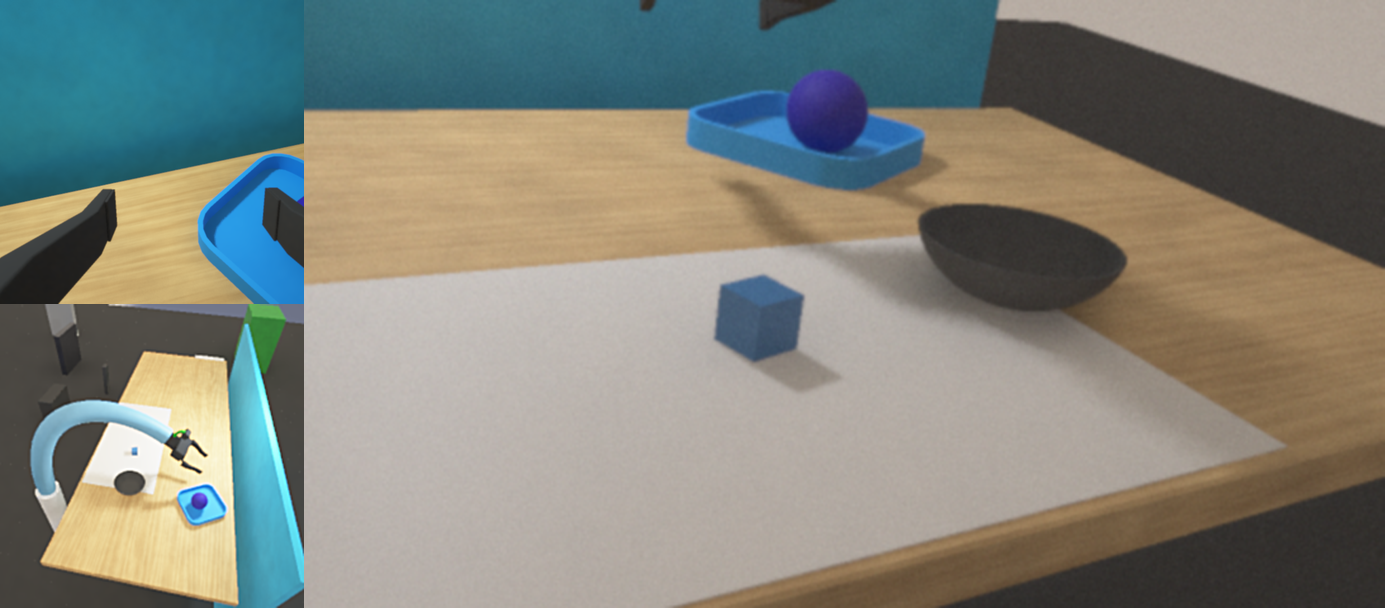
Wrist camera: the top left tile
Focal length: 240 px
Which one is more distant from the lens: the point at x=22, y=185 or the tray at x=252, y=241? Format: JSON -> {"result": "point at x=22, y=185"}
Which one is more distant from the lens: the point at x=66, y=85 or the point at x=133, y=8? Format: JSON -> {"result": "point at x=66, y=85"}
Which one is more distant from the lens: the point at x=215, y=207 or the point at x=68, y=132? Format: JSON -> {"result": "point at x=68, y=132"}
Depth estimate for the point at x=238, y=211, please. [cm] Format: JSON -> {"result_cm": 25.4}
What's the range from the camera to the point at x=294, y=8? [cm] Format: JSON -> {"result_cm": 26.6}
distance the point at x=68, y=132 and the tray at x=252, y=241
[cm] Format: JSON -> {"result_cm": 25.8}
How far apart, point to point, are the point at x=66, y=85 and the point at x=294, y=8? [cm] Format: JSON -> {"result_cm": 27.6}
